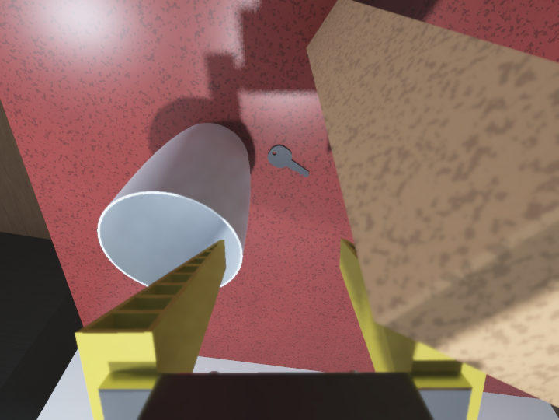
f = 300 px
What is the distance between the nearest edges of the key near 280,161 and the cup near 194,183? 1.8 centimeters
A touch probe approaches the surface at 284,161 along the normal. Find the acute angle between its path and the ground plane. 89 deg
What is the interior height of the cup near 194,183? 12.1 centimeters
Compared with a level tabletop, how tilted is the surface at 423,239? 90 deg
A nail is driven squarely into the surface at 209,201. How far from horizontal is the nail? 0 deg
